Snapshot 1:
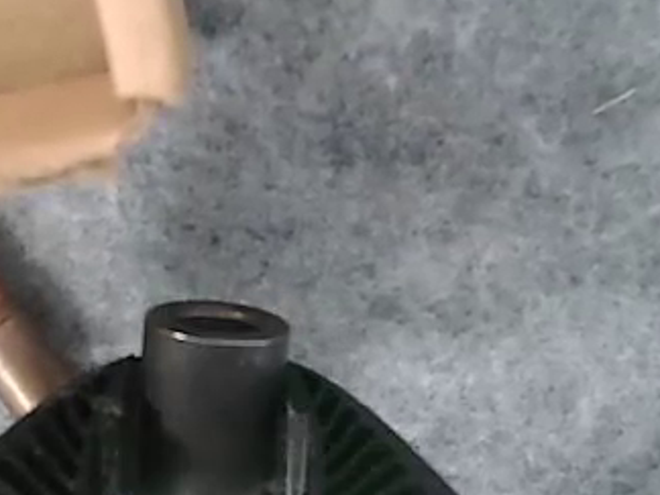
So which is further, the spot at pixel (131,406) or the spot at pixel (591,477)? the spot at pixel (591,477)
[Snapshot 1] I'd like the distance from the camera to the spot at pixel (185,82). 8.5 cm
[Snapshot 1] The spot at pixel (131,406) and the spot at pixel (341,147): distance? 4.5 cm
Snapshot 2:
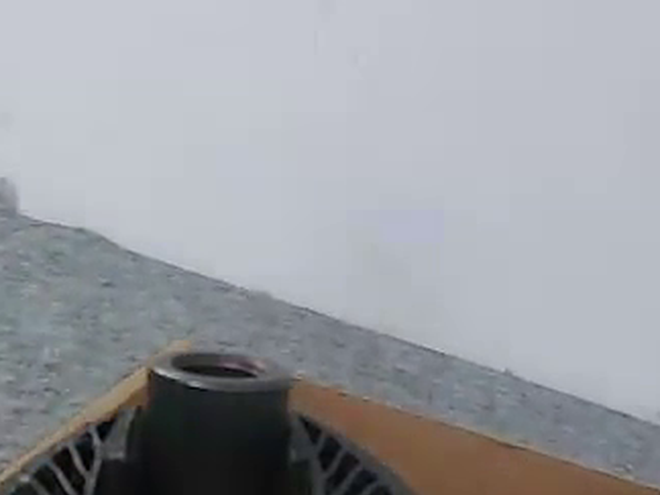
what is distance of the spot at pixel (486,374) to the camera 43.7 cm
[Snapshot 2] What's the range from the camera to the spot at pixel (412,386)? 40.9 cm
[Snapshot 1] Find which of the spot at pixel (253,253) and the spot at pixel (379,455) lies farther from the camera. the spot at pixel (253,253)
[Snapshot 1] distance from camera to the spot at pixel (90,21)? 12.0 cm
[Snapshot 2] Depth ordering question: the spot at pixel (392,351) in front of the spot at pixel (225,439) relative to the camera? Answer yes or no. no
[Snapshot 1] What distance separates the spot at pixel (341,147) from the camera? 12.9 cm
